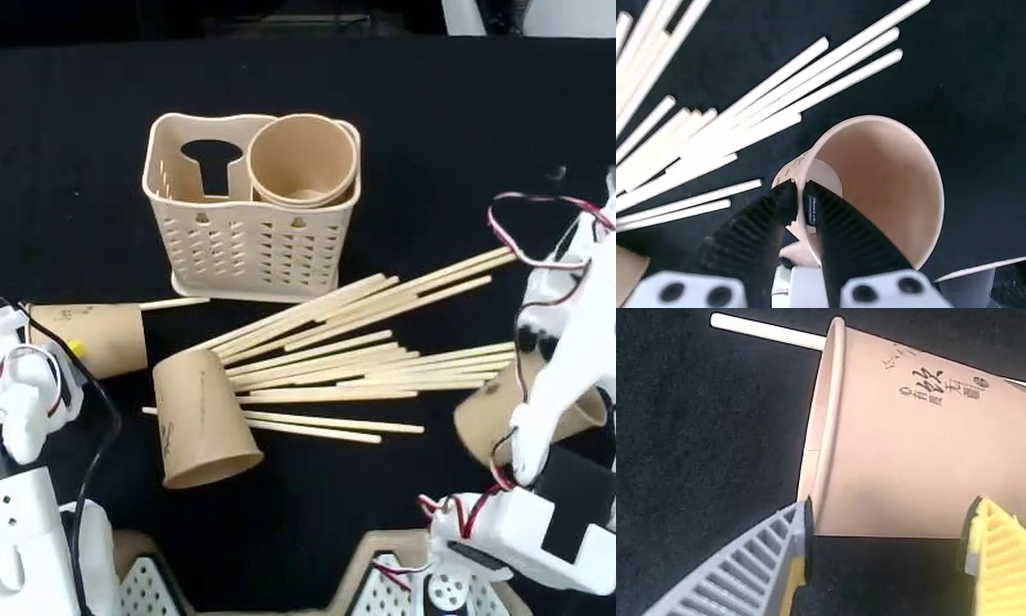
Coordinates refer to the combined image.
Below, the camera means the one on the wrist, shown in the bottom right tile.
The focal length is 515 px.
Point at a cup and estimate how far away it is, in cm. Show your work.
Position in the image: (949, 449)
Endpoints: (935, 538), (961, 364)
Size in pixels = sqrt((961 - 935)^2 + (538 - 364)^2) = 176 px
Physical size: about 5.7 cm
Depth = focal length * physical size / size in pixels = 515 * 5.7 / 176 = 16.7 cm
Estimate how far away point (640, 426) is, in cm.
21.7
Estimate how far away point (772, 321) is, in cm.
22.6
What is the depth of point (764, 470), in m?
0.215
